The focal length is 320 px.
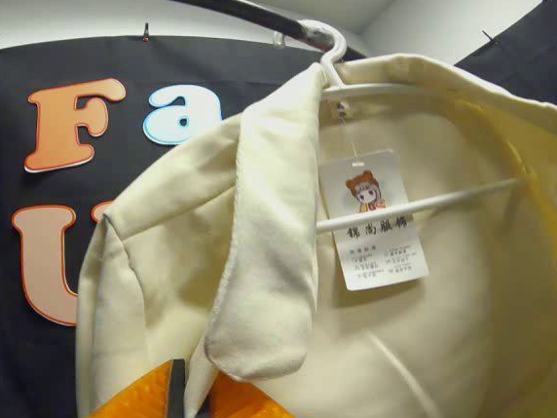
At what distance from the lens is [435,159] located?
0.754ft

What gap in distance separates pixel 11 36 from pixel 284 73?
3.525 ft

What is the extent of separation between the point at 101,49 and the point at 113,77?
0.167 metres

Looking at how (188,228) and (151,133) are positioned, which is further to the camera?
(151,133)

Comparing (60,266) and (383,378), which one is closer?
(383,378)

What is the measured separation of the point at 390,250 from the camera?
0.213 meters

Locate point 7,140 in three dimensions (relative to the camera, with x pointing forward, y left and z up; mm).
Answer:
(553, 673, 213)

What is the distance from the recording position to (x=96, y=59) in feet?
2.415

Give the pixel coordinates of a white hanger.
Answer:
(404, 203)

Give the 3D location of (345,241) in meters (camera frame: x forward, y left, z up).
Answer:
(0.213, -0.047, -0.025)

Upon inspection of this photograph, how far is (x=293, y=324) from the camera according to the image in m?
0.119

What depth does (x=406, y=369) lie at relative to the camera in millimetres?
192

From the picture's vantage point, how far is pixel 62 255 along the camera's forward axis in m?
0.529

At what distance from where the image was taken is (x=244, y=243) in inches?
4.97

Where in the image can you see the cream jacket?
(443, 329)

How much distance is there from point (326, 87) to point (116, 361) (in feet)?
0.833

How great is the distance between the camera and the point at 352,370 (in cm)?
18.4

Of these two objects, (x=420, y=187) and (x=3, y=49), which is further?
(x=3, y=49)

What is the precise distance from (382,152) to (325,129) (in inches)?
1.91
